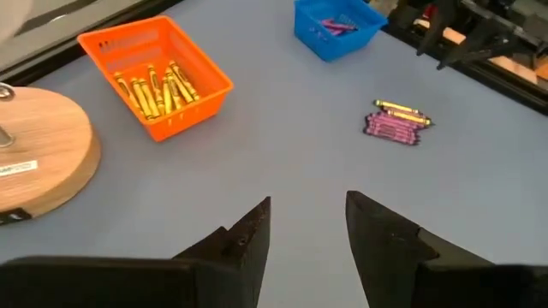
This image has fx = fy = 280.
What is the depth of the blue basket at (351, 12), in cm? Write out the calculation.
Real size ≈ 14.8 cm
Edges: (294, 30), (377, 30)
Size in the image = 377 − 294 = 83 px
Distance = focal length × real size / size in the image = 280 × 14.8 / 83 = 49.9 cm
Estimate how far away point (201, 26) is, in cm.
46.1
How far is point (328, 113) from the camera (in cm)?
42.5
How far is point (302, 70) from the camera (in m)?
0.46
